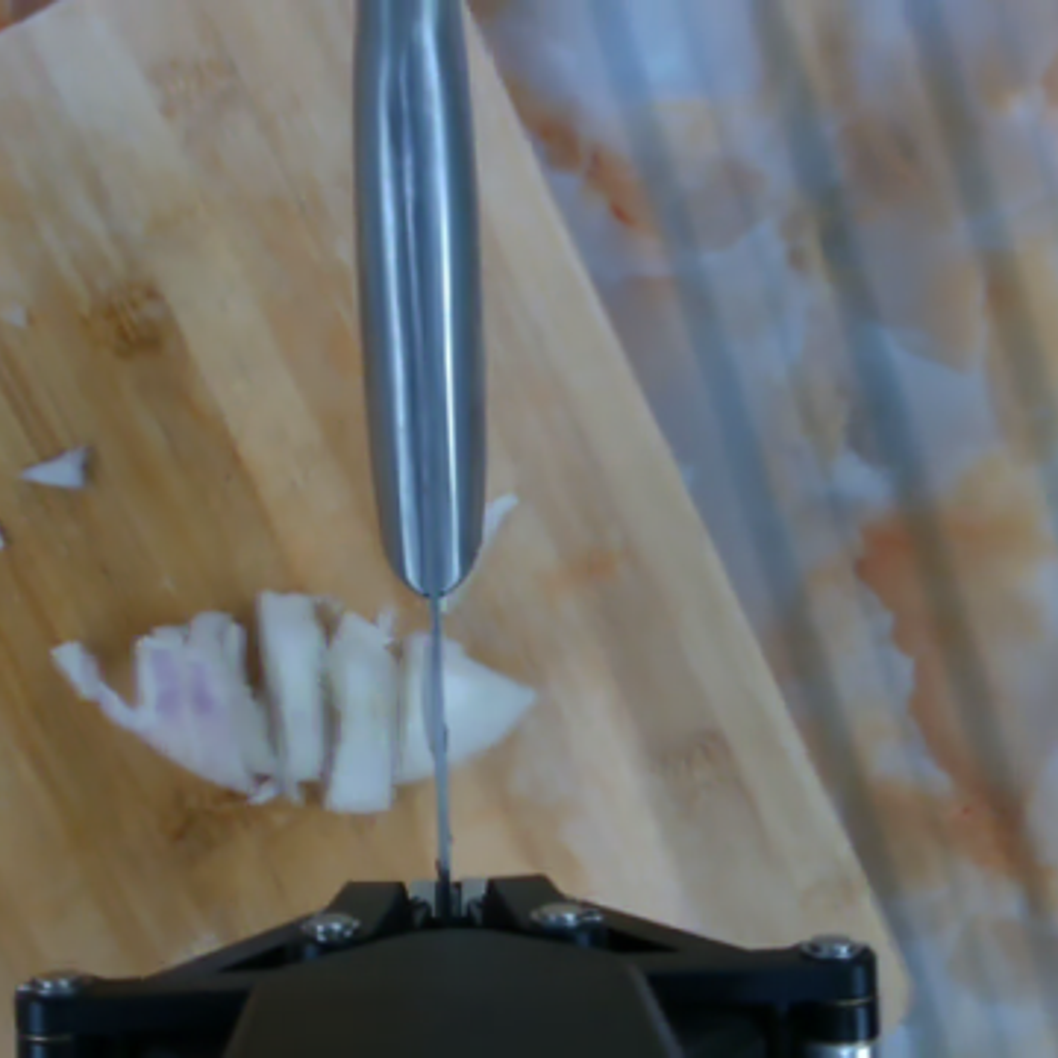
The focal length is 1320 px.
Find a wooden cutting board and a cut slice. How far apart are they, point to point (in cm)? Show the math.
Wooden cutting board: at (7, 265), depth ≈ 32.3 cm
Cut slice: at (365, 680), depth ≈ 32.2 cm
Gap in the image plane ≈ 13.3 cm
Depth gap = 32.3 - 32.2 = 0.1 cm
Distance = sqrt(gap in the image plane^2 + depth gap^2) = sqrt(13.3^2 + 0.1^2) = 13.3 cm
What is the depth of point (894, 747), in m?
0.373
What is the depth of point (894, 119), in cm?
35.4
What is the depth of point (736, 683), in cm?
35.0
